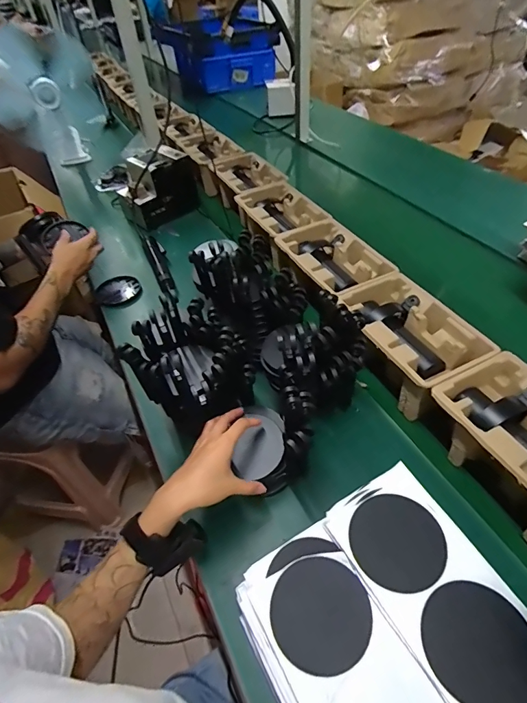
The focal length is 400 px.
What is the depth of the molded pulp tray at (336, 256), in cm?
79.5
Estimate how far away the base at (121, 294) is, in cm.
90.5
